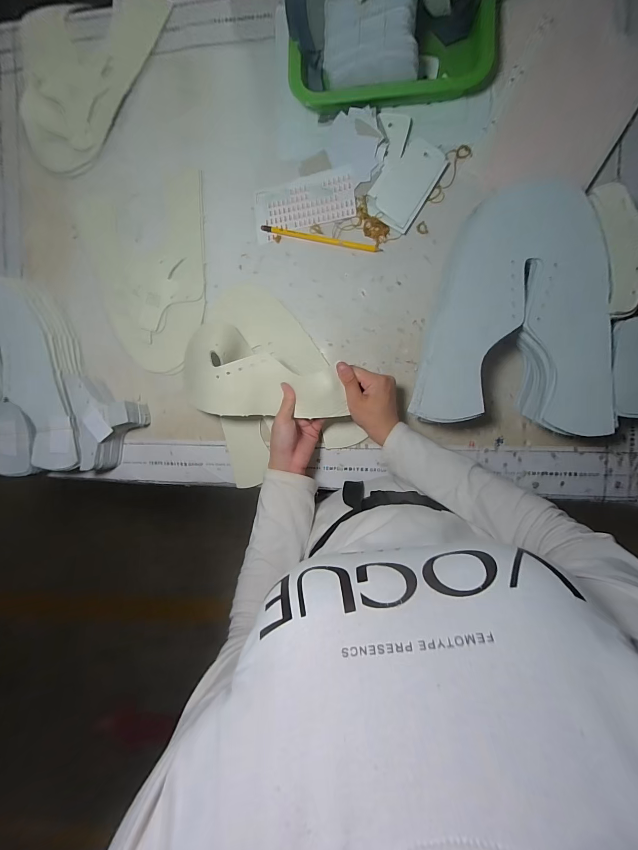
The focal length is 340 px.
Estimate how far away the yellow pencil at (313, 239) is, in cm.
48.5
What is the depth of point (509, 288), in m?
0.384
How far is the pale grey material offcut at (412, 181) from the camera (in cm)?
46.2
